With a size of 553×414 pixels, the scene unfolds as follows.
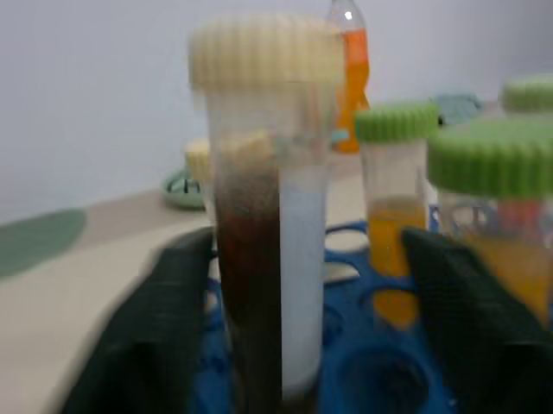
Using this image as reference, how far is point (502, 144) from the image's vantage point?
77 millimetres

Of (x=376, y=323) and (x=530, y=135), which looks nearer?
(x=530, y=135)

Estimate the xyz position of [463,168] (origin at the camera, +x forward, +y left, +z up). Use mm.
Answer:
(80, -44, 9)

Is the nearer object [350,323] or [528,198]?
[528,198]

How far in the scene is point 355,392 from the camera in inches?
4.36

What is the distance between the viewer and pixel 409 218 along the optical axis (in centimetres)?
15.1

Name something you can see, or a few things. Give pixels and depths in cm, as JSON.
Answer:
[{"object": "tube", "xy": [263, 216], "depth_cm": 7.6}]

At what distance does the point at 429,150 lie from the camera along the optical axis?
89 mm

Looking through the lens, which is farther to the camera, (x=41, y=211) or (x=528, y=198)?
(x=41, y=211)

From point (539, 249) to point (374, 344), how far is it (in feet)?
0.21

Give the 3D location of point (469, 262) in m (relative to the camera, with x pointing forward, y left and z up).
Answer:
(0.080, -0.045, -0.013)

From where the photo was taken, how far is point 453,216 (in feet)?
0.29

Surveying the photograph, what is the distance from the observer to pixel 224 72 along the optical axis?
6.6 centimetres

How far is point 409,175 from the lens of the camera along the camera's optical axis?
0.468ft

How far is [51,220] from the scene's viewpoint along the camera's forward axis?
0.49 m

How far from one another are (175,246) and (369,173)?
92mm

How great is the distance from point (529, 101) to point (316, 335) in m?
0.13
